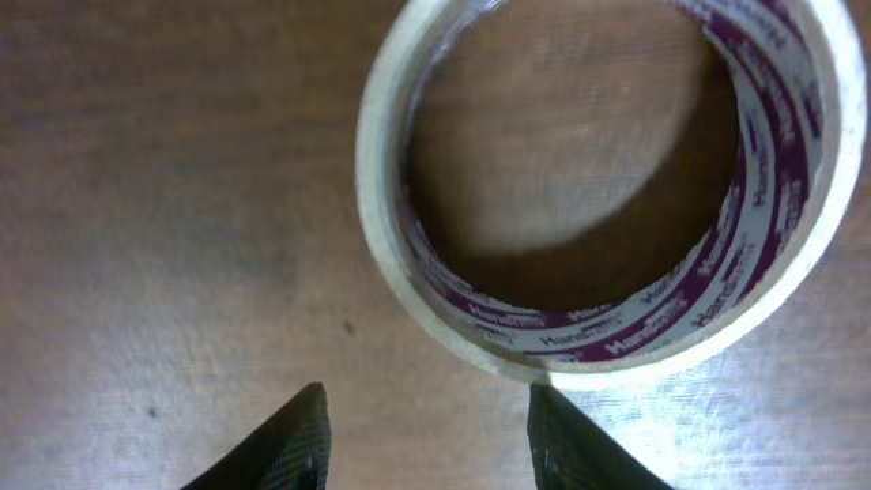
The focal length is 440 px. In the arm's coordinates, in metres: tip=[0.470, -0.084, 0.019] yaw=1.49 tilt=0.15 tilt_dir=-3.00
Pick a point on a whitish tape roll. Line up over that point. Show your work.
Whitish tape roll: pixel (784, 41)
Where the gripper would land: (434, 345)
Offset right in the image ≈ 0.063 m
Offset up in the image ≈ 0.073 m
Image right, in the arm's axes = (cos(yaw), sin(yaw)) = (cos(1.49), sin(1.49)) = (0.081, 0.997)
Image up, in the arm's axes = (-sin(yaw), cos(yaw)) = (-0.997, 0.081)
Move = offset right × image right + offset up × image up = 0.063 × (0.081, 0.997) + 0.073 × (-0.997, 0.081) = (-0.068, 0.069) m
Target = tip + move = (0.470, -0.084) + (-0.068, 0.069) = (0.402, -0.015) m
Distance to move = √((-0.068)² + 0.069²) = 0.097 m
Lined up before moving (within 0.02 m)? 0.097 ≥ 0.02, so no
